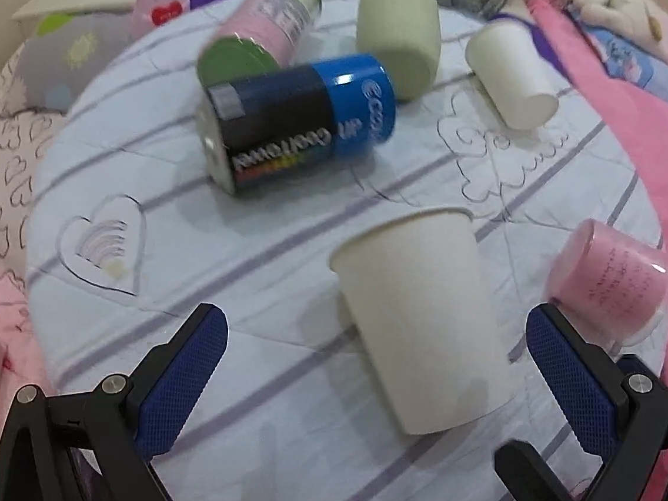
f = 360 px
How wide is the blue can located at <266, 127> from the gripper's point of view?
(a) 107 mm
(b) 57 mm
(b)
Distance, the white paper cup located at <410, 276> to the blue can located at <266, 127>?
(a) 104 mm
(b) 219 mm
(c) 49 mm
(a)
